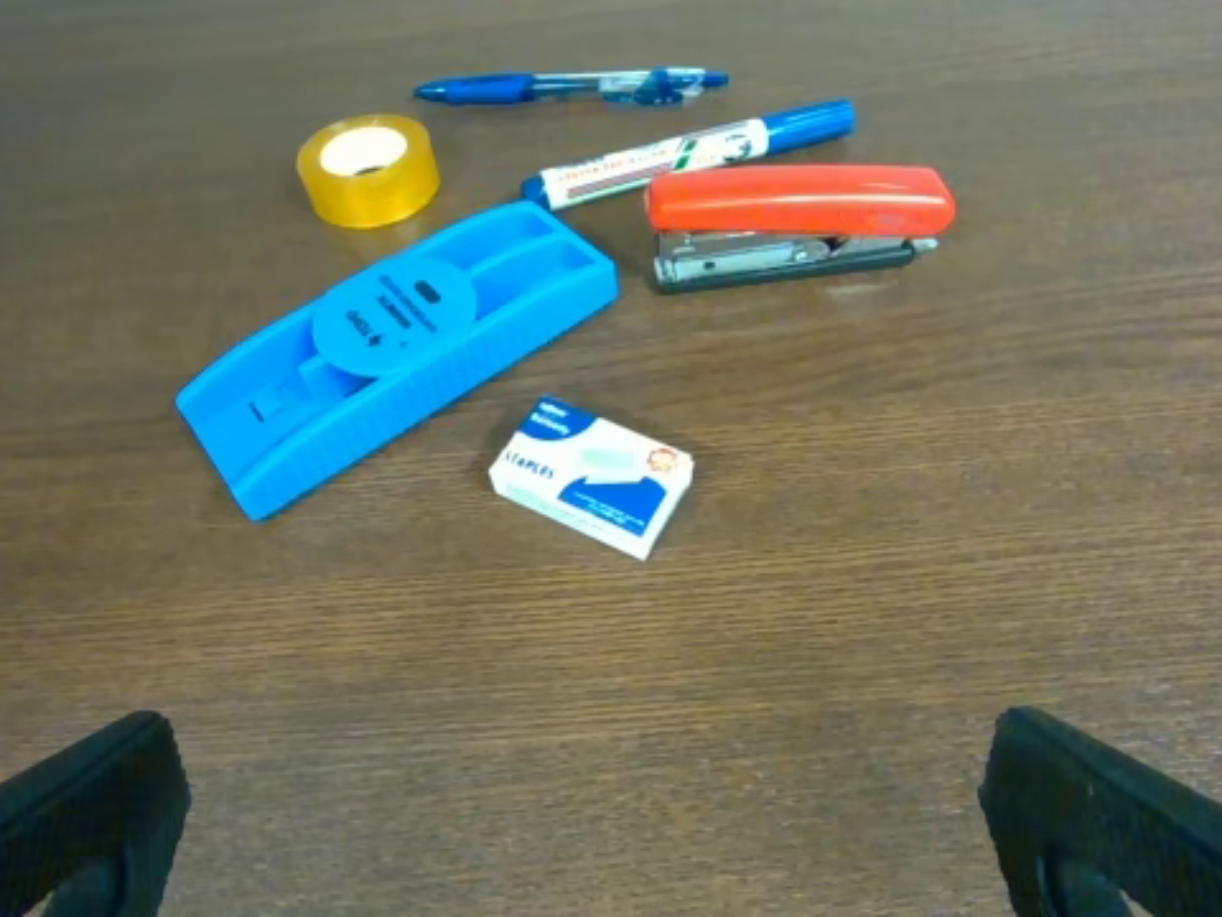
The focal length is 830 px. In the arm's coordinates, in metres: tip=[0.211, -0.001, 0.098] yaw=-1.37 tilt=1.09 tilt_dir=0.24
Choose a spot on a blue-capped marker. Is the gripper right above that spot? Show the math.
Blue-capped marker: pixel (688, 149)
Spot straight below the gripper: (630, 905)
Offset right in the picture ≈ 0.028 m
Offset up in the picture ≈ 0.263 m
Picture right, in the arm's axes = (cos(yaw), sin(yaw)) = (cos(-1.37), sin(-1.37)) = (0.199, -0.980)
Picture up, in the arm's axes = (-sin(yaw), cos(yaw)) = (0.980, 0.199)
Move = offset right × picture right + offset up × picture up = 0.028 × (0.199, -0.980) + 0.263 × (0.980, 0.199) = (0.263, 0.025) m
New position = tip + move = (0.211, -0.001) + (0.263, 0.025) = (0.474, 0.024) m
Distance to move = √(0.263² + 0.025²) = 0.264 m
Lined up (within 0.02 m)? 0.264 ≥ 0.02, so no
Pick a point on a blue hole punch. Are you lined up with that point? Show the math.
Blue hole punch: pixel (395, 337)
Spot straight below the gripper: (630, 905)
Offset right in the picture ≈ -0.069 m
Offset up in the picture ≈ 0.155 m
Picture right, in the arm's axes = (cos(yaw), sin(yaw)) = (cos(-1.37), sin(-1.37)) = (0.199, -0.980)
Picture up, in the arm's axes = (-sin(yaw), cos(yaw)) = (0.980, 0.199)
Move = offset right × picture right + offset up × picture up = -0.069 × (0.199, -0.980) + 0.155 × (0.980, 0.199) = (0.138, 0.098) m
New position = tip + move = (0.211, -0.001) + (0.138, 0.098) = (0.349, 0.097) m
Distance to move = √(0.138² + 0.098²) = 0.169 m
Lined up (within 0.02 m)? 0.169 ≥ 0.02, so no
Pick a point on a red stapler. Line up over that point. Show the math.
Red stapler: pixel (798, 220)
Spot straight below the gripper: (630, 905)
Offset right in the picture ≈ 0.060 m
Offset up in the picture ≈ 0.197 m
Picture right, in the arm's axes = (cos(yaw), sin(yaw)) = (cos(-1.37), sin(-1.37)) = (0.199, -0.980)
Picture up, in the arm's axes = (-sin(yaw), cos(yaw)) = (0.980, 0.199)
Move = offset right × picture right + offset up × picture up = 0.060 × (0.199, -0.980) + 0.197 × (0.980, 0.199) = (0.205, -0.020) m
New position = tip + move = (0.211, -0.001) + (0.205, -0.020) = (0.416, -0.021) m
Distance to move = √(0.205² + (-0.020)²) = 0.206 m
Already lined up (within 0.02 m)? 0.206 ≥ 0.02, so no
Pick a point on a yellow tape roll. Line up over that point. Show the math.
Yellow tape roll: pixel (367, 169)
Spot straight below the gripper: (630, 905)
Offset right in the picture ≈ -0.103 m
Offset up in the picture ≈ 0.267 m
Picture right, in the arm's axes = (cos(yaw), sin(yaw)) = (cos(-1.37), sin(-1.37)) = (0.199, -0.980)
Picture up, in the arm's axes = (-sin(yaw), cos(yaw)) = (0.980, 0.199)
Move = offset right × picture right + offset up × picture up = -0.103 × (0.199, -0.980) + 0.267 × (0.980, 0.199) = (0.241, 0.154) m
New position = tip + move = (0.211, -0.001) + (0.241, 0.154) = (0.452, 0.153) m
Distance to move = √(0.241² + 0.154²) = 0.286 m
Already lined up (within 0.02 m)? 0.286 ≥ 0.02, so no
